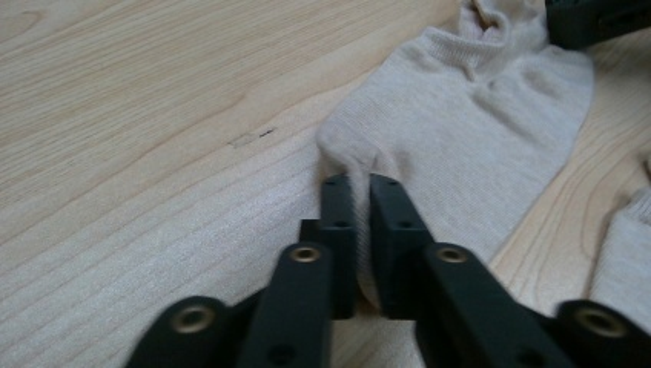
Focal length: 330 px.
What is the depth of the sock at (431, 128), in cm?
12.8
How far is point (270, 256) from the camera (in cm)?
10.8
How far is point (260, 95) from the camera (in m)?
0.14
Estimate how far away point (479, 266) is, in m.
0.07
